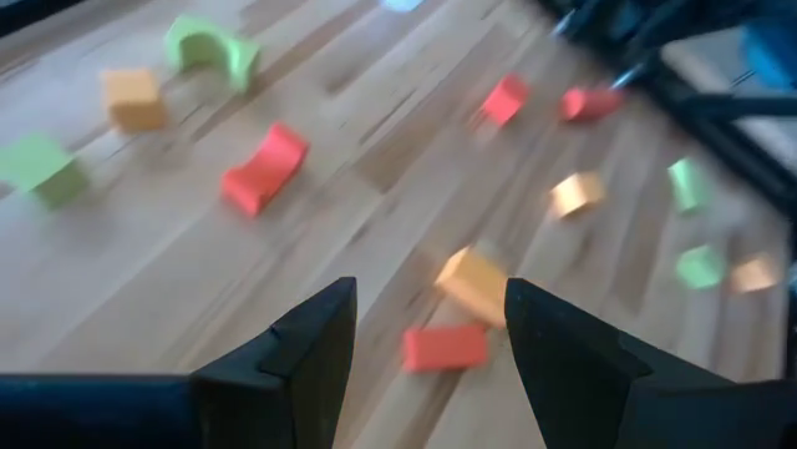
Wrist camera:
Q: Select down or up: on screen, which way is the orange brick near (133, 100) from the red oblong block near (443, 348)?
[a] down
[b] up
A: [b]
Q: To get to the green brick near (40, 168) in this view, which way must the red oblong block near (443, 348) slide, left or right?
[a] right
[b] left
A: [b]
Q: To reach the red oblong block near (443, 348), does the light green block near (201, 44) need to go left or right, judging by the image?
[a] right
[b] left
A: [a]
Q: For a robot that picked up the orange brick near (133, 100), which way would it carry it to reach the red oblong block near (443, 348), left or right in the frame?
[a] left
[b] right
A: [b]
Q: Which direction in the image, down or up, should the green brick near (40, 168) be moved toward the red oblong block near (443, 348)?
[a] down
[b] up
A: [a]
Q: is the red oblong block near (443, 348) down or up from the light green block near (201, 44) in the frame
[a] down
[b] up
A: [a]
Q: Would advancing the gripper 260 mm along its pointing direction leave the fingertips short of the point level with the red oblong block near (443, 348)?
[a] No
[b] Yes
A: [a]
